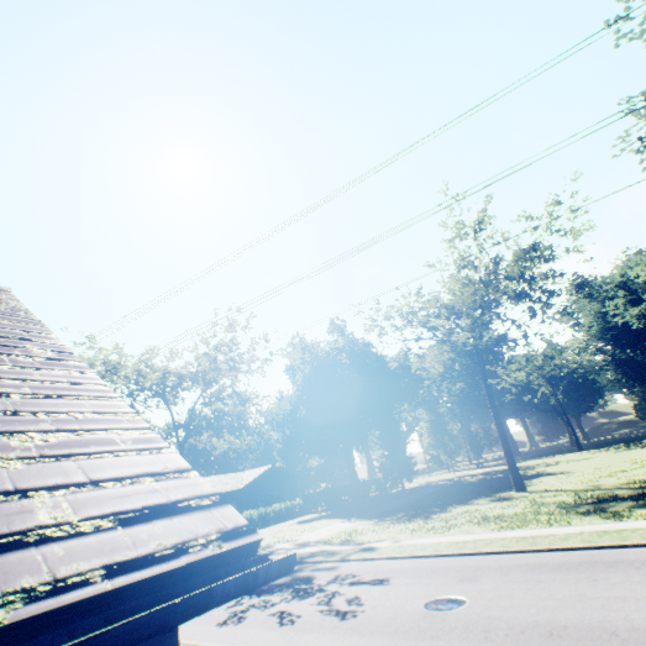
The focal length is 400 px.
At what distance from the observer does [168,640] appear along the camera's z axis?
200 centimetres

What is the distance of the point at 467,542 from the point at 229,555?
693 inches

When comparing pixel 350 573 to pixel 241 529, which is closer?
pixel 241 529

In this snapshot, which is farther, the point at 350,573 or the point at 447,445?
the point at 447,445

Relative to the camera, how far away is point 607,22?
3239 cm

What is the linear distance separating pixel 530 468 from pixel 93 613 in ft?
188

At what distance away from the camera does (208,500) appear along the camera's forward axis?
2.62 m

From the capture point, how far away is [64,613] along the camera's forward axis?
60.0 inches

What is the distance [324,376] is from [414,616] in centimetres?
4799

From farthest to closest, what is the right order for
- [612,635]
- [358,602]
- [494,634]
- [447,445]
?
[447,445], [358,602], [494,634], [612,635]

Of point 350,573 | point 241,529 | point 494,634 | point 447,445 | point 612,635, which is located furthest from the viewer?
point 447,445

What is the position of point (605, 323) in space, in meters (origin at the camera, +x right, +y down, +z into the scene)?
(46.12, 0.37, 68.83)

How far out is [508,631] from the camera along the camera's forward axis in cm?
839

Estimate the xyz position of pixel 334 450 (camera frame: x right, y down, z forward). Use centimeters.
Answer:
(135, 1780, 5408)

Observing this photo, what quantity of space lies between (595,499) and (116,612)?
26.0 metres

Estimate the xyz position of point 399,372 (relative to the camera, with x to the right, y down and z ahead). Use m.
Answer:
(10.93, 7.48, 58.44)

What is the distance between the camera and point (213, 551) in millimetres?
2148

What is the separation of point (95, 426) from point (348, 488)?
56.2m

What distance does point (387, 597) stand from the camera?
11.9 metres

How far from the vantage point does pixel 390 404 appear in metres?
61.1

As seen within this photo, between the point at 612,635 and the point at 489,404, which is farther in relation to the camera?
the point at 489,404

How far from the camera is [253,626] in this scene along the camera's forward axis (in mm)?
11322

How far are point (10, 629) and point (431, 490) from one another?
49.6m
